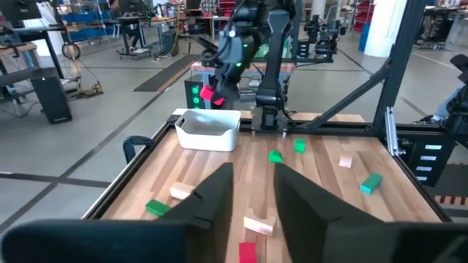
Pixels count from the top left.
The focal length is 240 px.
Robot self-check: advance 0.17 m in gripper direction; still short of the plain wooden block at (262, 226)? yes
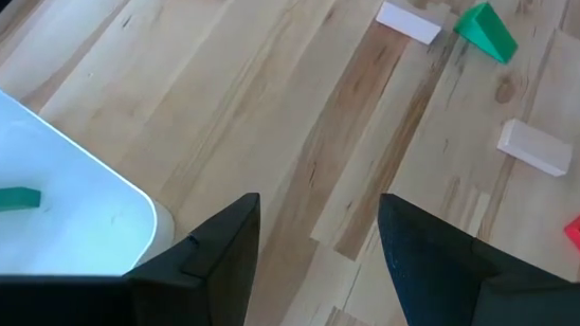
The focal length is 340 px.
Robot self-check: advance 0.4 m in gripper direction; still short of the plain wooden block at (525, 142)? no
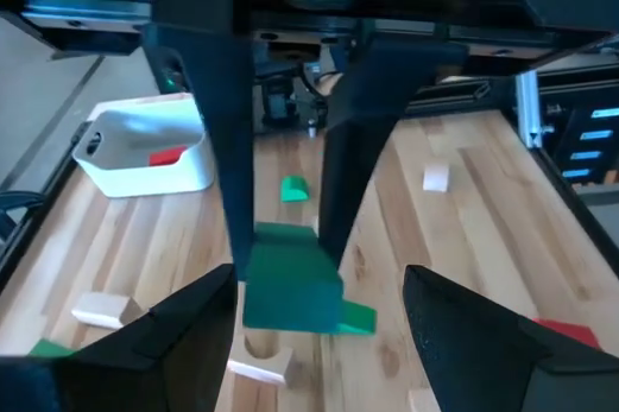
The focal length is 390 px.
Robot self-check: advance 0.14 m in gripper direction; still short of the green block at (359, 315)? yes
